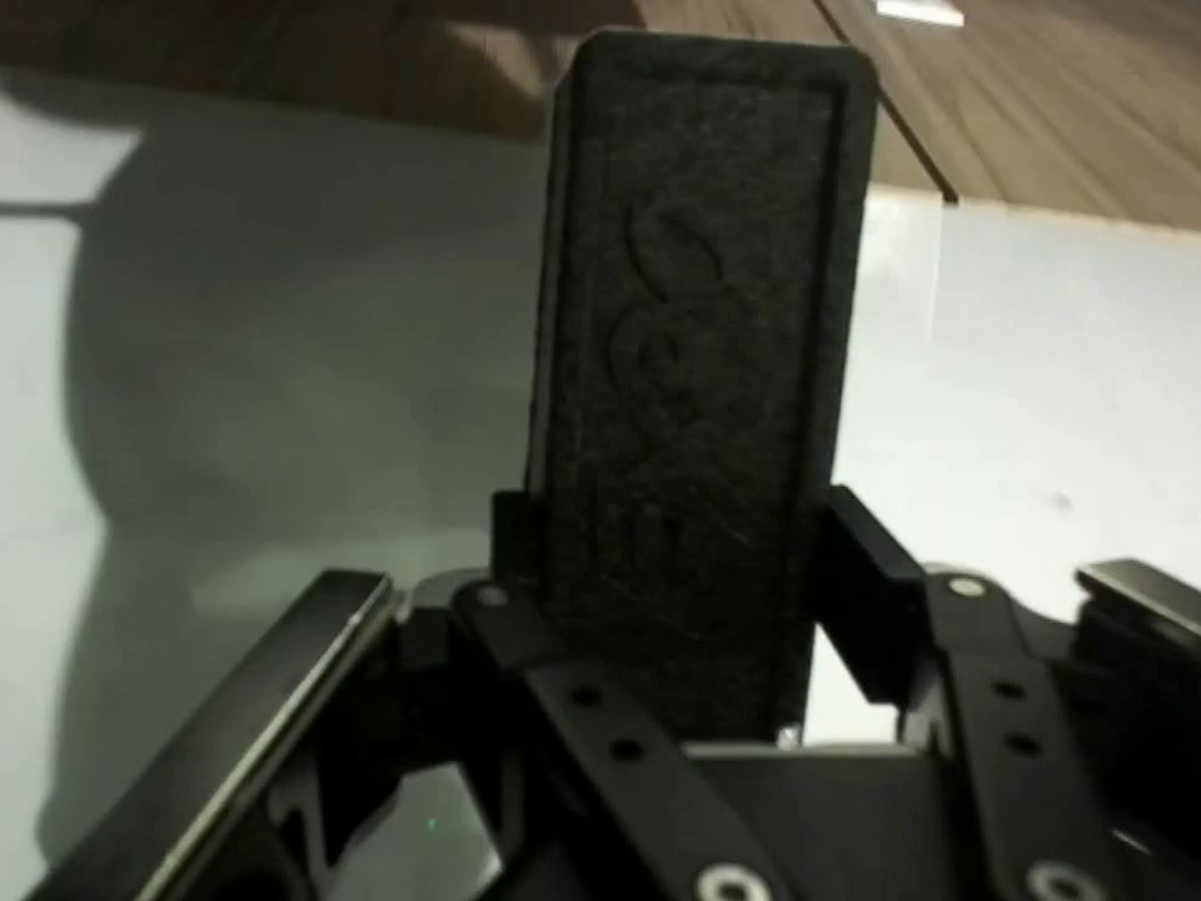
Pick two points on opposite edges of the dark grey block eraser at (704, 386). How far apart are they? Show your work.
Real size: about 5.0 cm
Endpoints: (534, 368), (840, 402)
Size in the image = sqrt((840 - 534)^2 + (402 - 368)^2) = 308 px
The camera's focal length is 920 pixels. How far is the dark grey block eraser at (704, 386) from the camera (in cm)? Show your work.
Distance from the camera = focal length * real size / size in the image = 920 * 5.0 / 308 = 14.9 cm
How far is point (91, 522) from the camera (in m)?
0.290
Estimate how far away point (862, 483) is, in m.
0.352
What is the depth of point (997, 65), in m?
0.760
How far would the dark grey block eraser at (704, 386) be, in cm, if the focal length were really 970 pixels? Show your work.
Distance from the camera = focal length * real size / size in the image = 970 * 5.0 / 308 = 15.7 cm
